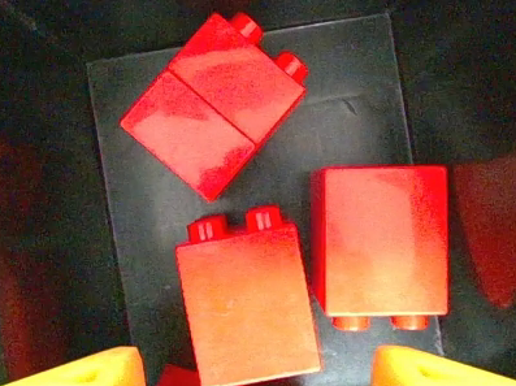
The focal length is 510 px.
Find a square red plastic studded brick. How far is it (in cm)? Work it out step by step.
Location: (380, 217)
Edge pixels: (380, 167), (380, 315)
Apparent span = 315 - 167 = 148 px
True span ≈ 3.8 cm
Distance = focal length × true span / apparent span = 510 × 3.8 / 148 = 13.1 cm
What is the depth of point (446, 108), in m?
0.132
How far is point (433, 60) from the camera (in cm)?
13.5
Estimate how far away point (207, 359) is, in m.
0.130
